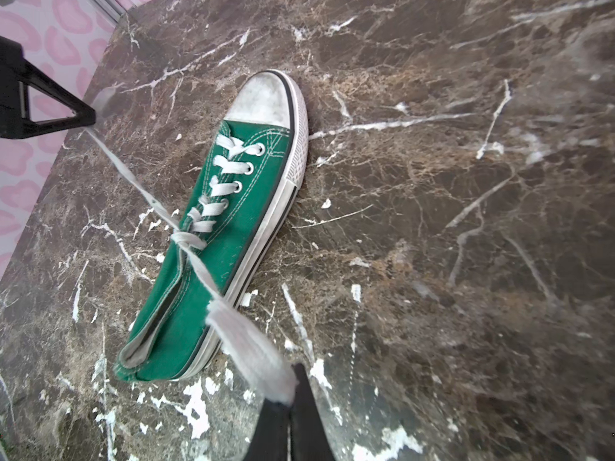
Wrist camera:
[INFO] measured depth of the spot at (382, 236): 186 millimeters
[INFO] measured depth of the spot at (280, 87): 214 millimeters
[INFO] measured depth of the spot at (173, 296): 196 millimeters
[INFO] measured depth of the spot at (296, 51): 274 millimeters
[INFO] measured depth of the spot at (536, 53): 179 millimeters
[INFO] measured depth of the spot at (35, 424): 281 millimeters
